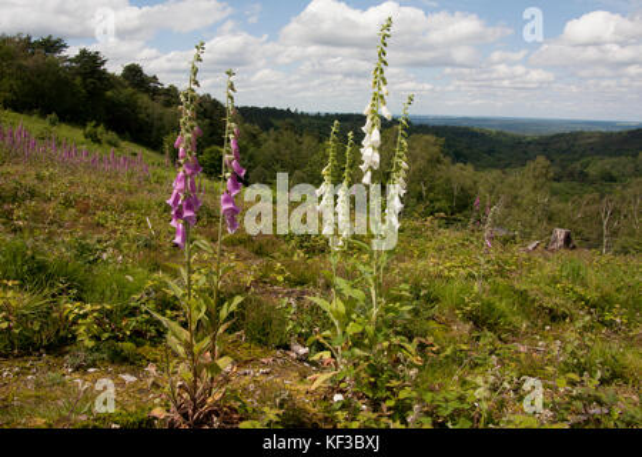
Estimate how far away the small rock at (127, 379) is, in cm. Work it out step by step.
Edges: (118, 375), (137, 380)
Real size: about 17.0 cm
Size in pixels = sqrt((137 - 118)^2 + (380 - 375)^2) = 20 px
Focal length: about 400 px
Depth = focal length * real size / size in pixels = 400 * 17.0 / 20 = 340.0 cm
